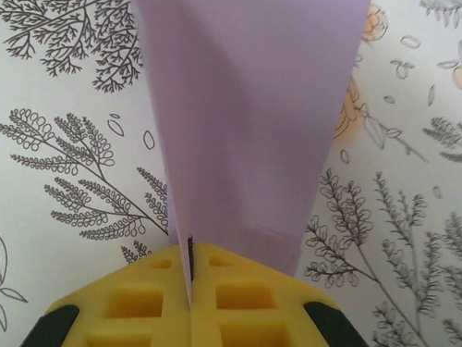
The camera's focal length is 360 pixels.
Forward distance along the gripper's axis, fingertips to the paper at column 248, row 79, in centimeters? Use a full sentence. Along where the gripper points, the separation between its tips and the paper at column 248, row 79 is 4.3 cm.
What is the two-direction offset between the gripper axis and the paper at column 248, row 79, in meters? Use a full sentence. The sideways and vertical offset from the gripper's axis to the paper at column 248, row 79 is 0.019 m to the right and 0.035 m up.
